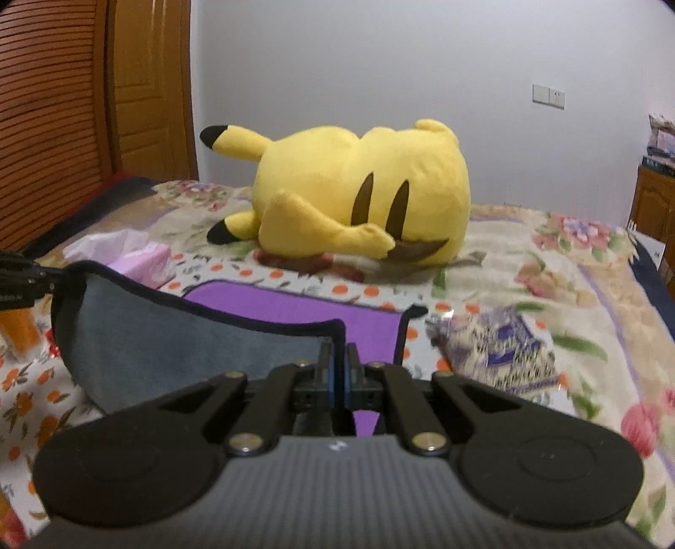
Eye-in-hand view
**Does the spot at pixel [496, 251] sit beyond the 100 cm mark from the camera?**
No

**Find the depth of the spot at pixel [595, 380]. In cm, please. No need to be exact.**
Approximately 26 cm.

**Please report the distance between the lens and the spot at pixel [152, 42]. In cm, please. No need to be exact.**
111 cm, roughly.

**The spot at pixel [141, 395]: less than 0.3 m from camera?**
Yes

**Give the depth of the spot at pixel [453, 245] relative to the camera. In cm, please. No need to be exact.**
Around 47 cm.

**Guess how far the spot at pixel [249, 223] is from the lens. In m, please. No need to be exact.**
Maybe 0.61 m.

